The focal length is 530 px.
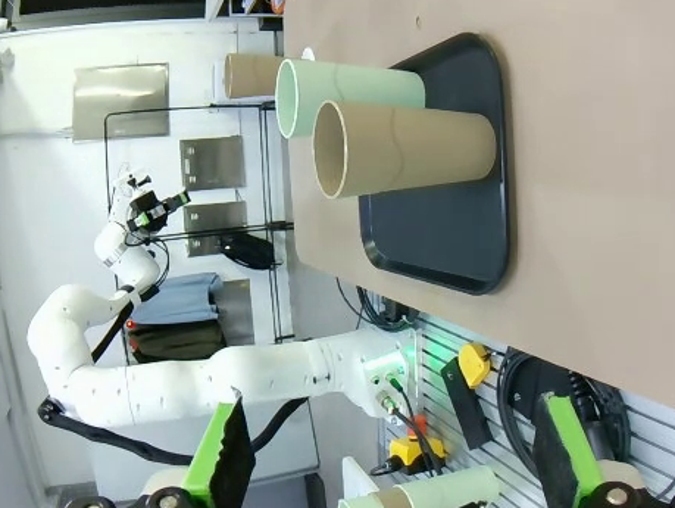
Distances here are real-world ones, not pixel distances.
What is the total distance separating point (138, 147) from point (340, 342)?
11.863ft

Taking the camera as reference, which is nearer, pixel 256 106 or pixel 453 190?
pixel 453 190

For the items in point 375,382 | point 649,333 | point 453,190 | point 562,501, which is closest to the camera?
point 562,501

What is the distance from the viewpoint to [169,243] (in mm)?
4222

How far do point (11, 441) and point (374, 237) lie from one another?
14.965 ft

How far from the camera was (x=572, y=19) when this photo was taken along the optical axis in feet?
1.21

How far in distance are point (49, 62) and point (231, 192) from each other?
1935mm

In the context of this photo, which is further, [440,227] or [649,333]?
[440,227]

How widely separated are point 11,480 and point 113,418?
3992 millimetres

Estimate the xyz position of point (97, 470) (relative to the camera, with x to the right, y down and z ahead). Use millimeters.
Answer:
(-2294, 2004, 4389)

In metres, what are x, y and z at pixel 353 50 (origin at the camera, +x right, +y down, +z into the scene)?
(0.021, -0.313, 0.782)

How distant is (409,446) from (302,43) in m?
0.81

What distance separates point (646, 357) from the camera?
1.113 feet

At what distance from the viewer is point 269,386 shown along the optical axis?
931 millimetres

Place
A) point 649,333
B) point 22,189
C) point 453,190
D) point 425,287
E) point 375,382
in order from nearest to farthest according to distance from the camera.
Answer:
point 649,333 < point 453,190 < point 425,287 < point 375,382 < point 22,189

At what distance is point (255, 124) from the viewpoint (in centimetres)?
430.0

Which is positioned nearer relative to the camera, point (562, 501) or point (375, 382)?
point (562, 501)

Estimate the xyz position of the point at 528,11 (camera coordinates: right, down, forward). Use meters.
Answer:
(0.165, -0.216, 0.415)

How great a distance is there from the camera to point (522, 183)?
45.6 centimetres

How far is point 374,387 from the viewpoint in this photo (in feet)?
3.26

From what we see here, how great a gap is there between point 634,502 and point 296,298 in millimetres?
4387

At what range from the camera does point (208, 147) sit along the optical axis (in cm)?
422.3

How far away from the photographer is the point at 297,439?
4.58m
